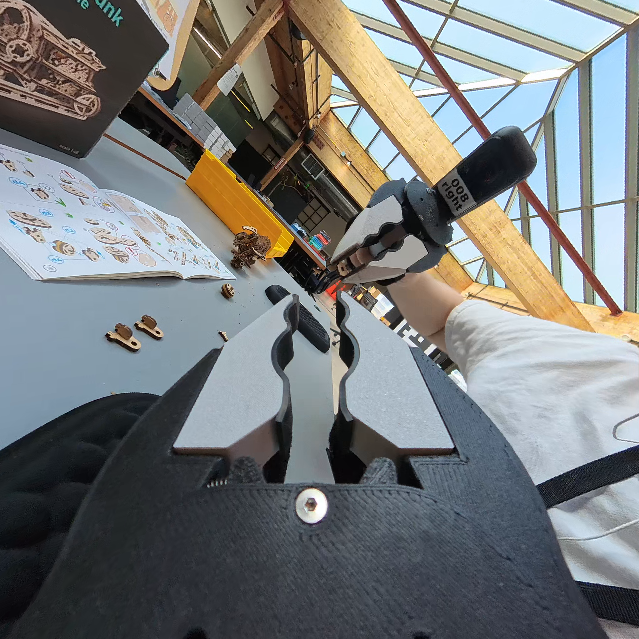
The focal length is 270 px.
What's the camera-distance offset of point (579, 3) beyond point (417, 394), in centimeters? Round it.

374 centimeters.

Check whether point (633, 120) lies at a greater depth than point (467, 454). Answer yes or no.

Yes.

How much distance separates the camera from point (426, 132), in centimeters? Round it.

414 centimeters.

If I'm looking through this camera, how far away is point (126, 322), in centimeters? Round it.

20 centimeters.

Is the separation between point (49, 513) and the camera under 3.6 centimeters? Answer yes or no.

No.

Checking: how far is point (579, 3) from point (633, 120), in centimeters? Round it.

187 centimeters.

